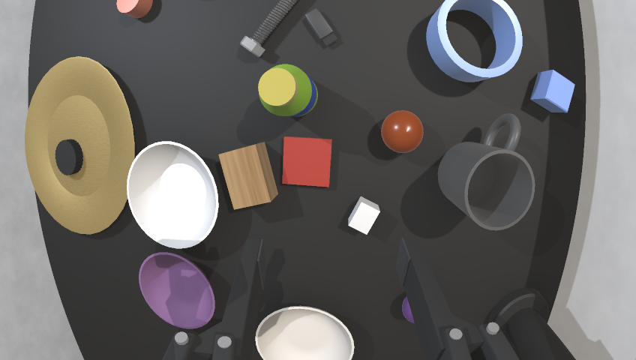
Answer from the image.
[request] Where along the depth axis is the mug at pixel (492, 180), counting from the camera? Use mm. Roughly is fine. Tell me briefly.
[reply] 328 mm, roughly.
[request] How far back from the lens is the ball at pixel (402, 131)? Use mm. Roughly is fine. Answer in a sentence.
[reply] That's 292 mm.
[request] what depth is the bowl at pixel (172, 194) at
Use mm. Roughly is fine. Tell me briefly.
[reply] Estimated at 368 mm.
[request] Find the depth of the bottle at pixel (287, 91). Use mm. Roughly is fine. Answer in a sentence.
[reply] Its depth is about 242 mm.
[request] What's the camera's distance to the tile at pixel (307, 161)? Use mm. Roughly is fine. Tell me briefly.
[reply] Approximately 339 mm.
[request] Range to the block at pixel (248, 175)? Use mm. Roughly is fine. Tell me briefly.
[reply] Approximately 321 mm.
